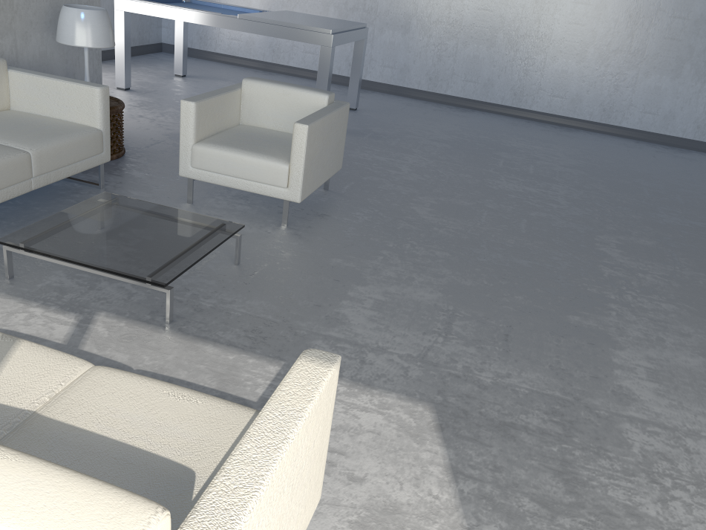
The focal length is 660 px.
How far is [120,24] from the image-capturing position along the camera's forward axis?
6012mm

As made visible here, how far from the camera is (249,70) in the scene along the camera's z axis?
8.13 m

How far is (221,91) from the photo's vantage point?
3.93m

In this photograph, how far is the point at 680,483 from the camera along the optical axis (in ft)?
7.10

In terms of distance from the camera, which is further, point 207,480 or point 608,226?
point 608,226

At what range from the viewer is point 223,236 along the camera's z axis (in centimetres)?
301

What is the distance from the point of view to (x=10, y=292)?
2.69 m

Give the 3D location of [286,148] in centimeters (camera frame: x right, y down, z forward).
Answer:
(-38, -67, 377)

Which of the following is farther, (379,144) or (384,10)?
(384,10)

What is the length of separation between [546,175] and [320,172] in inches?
95.3

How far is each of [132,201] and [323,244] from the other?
999 millimetres

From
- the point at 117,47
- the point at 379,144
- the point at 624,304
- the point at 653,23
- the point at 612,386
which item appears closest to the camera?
the point at 612,386

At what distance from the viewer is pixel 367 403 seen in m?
2.33

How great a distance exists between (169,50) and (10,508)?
8.46 meters

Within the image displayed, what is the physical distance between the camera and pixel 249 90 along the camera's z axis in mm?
4087

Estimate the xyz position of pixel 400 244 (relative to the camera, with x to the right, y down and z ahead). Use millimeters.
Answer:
(267, -113, 3696)

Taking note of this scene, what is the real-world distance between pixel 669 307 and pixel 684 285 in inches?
15.3

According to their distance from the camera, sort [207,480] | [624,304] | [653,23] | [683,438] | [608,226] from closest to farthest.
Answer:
[207,480], [683,438], [624,304], [608,226], [653,23]

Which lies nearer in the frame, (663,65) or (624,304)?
(624,304)

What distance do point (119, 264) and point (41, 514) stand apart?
71.5 inches

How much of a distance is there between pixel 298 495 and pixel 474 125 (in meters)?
6.02

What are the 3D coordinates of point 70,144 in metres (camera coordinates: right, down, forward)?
(-1.49, -0.63, 3.46)

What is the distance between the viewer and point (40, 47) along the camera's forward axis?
167 inches
